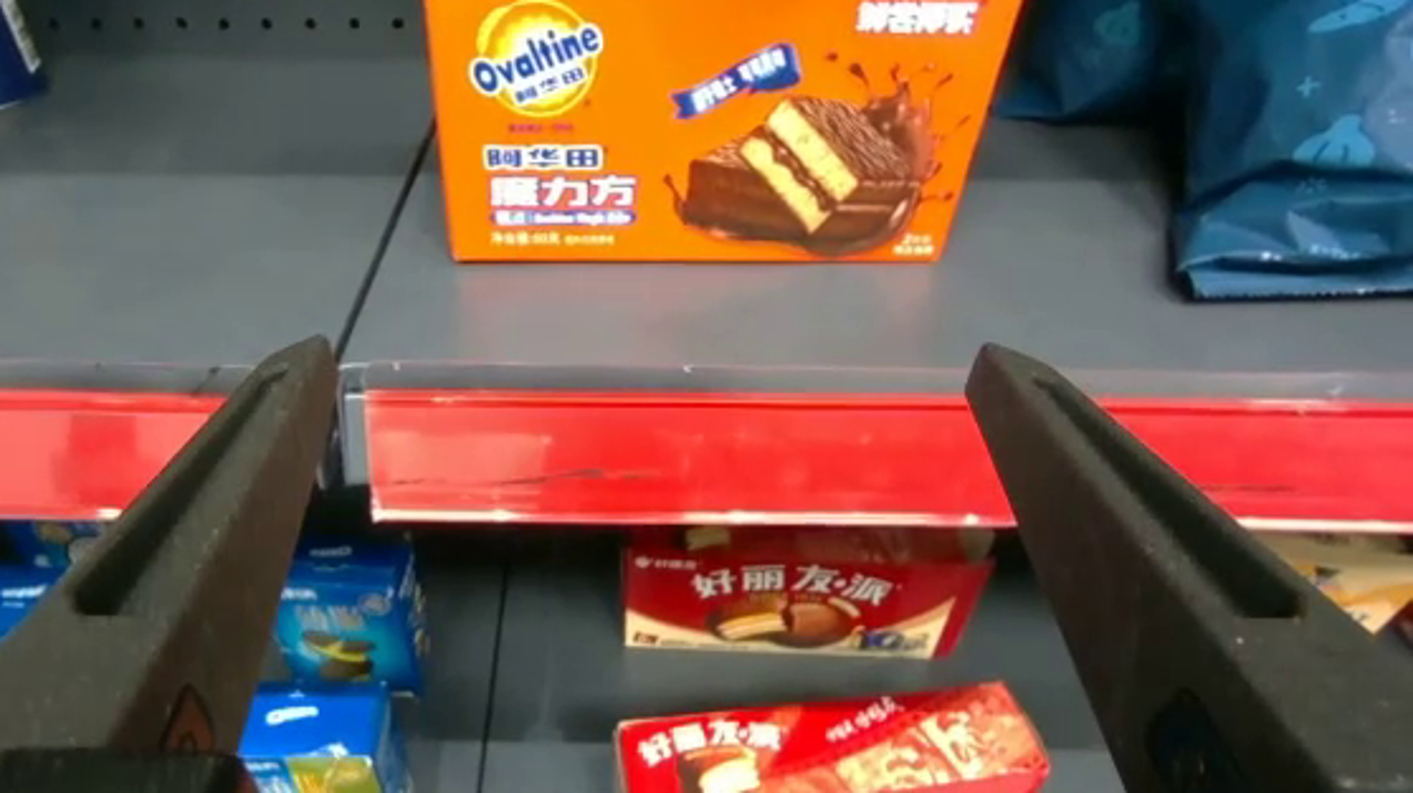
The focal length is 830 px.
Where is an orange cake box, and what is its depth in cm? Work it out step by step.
Position in the image: (712, 97)
Edges: (436, 98), (988, 98)
Size in pixels = 988 − 436 = 552 px
Physical size ≈ 17.0 cm
Distance = focal length × physical size ÷ size in pixels = 830 × 17.0 ÷ 552 = 25.6 cm
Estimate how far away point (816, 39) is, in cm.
24.2
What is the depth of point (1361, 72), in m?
0.239
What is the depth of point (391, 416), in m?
0.238
